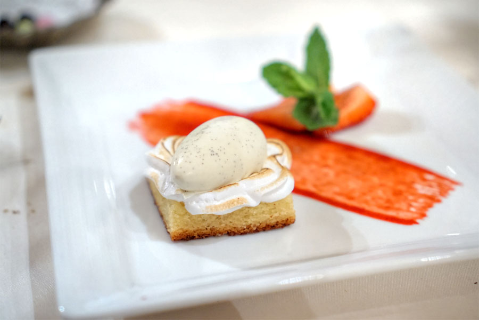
distance from the cake base at [222, 222] to the mint sprig at [307, 85]: 0.101 metres
the meringue swirl measured length: 0.060 metres
the meringue swirl depth from viewpoint: 0.282 metres
viewer distance to the mint sprig: 0.353 metres
